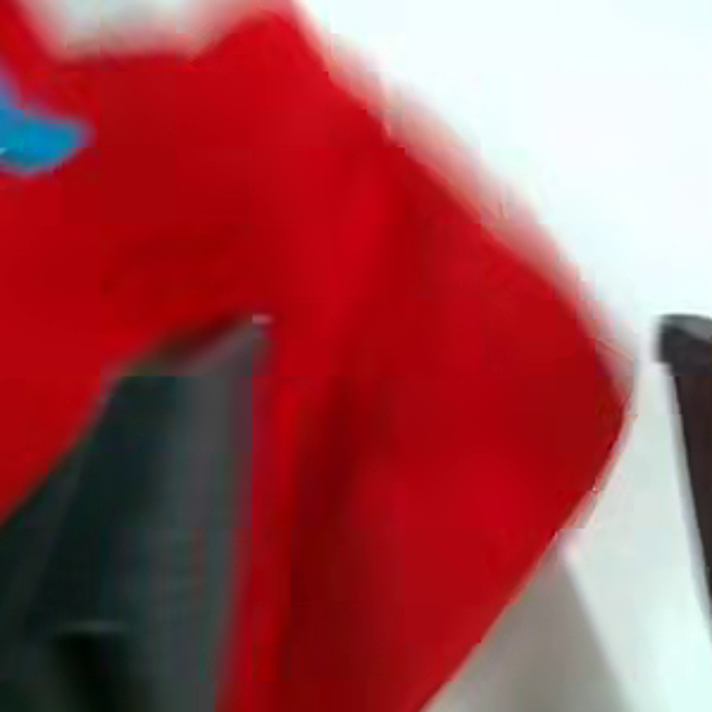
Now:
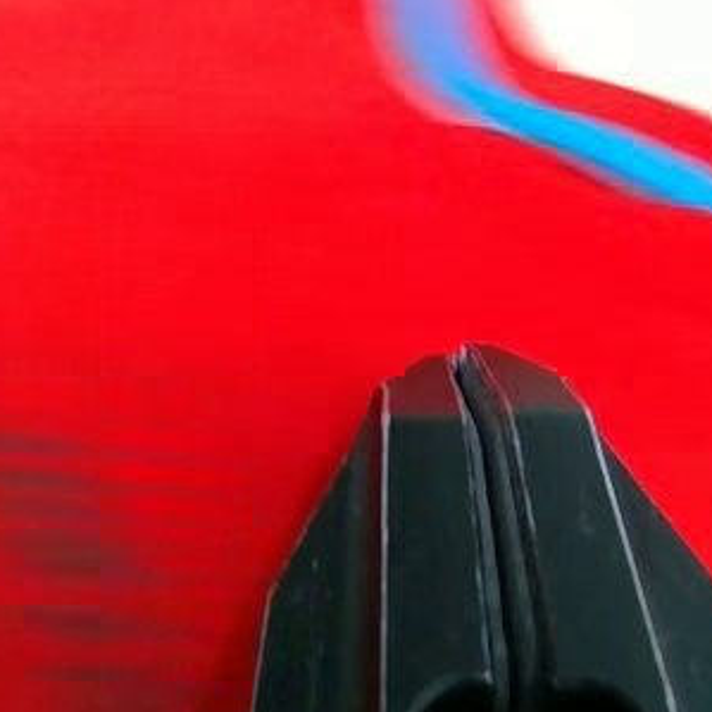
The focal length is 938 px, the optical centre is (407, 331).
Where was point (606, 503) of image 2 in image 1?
on the gripper
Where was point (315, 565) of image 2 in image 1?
on the gripper
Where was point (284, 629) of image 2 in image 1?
on the gripper
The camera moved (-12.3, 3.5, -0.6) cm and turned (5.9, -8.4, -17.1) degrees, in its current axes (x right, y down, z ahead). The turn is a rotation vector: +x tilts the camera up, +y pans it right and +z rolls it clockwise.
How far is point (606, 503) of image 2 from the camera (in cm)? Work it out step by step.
Same point in image 1: it moves with the camera, so can't triangulate
Depth by eye ≈ 6.5 cm
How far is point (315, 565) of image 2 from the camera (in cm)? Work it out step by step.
Same point in image 1: it moves with the camera, so can't triangulate
Depth by eye ≈ 6.6 cm
